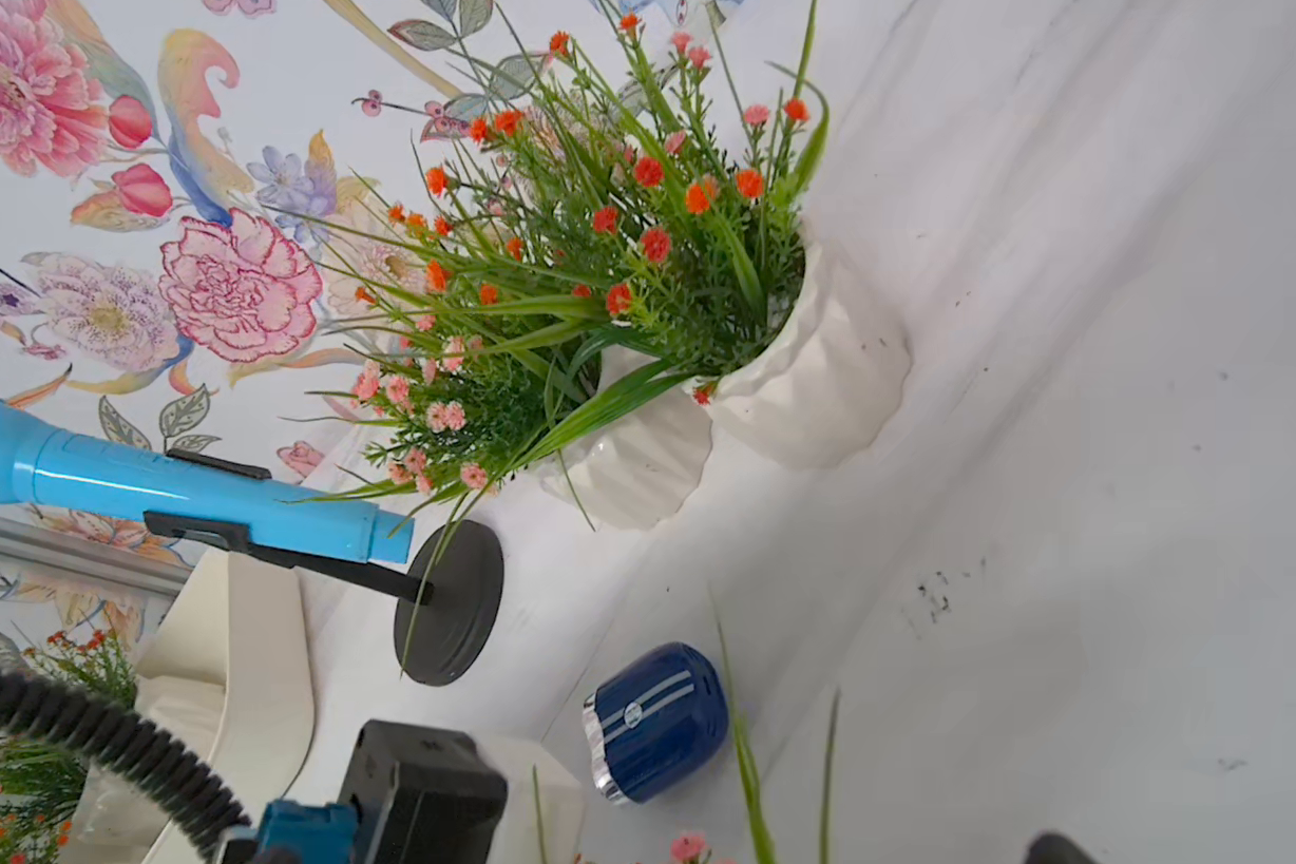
- the small blue cylinder seen at (658, 715) width, estimated (cm): 7.0
- the small blue cylinder seen at (658, 715) distance from lens (cm): 31.6
